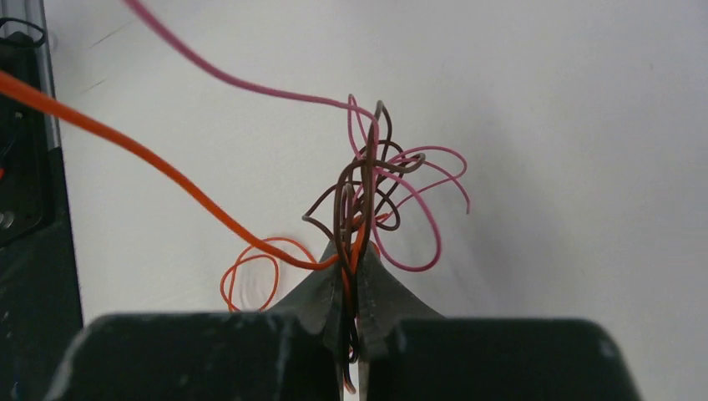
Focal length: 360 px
- Distance of the surface at (x=179, y=88) from the lens in millimeters? Reply in plain English.
- Maybe 274mm.
- Between the surface at (x=624, y=297) and the surface at (x=22, y=147), how much farther out is the latter in millimeters? Reply in plain English.
- By about 138mm.
- Depth-wise, which is further back, the surface at (x=54, y=91) or the surface at (x=235, y=287)? Reply in plain English.
- The surface at (x=54, y=91) is further away.
- Please determine whether the surface at (x=115, y=108) is closer to the camera than the surface at (x=285, y=239).
- No.
- If you stretched a string from the surface at (x=235, y=287) straight to the surface at (x=285, y=239), how long would it be in millimeters? Reply in plain English.
- About 46mm.
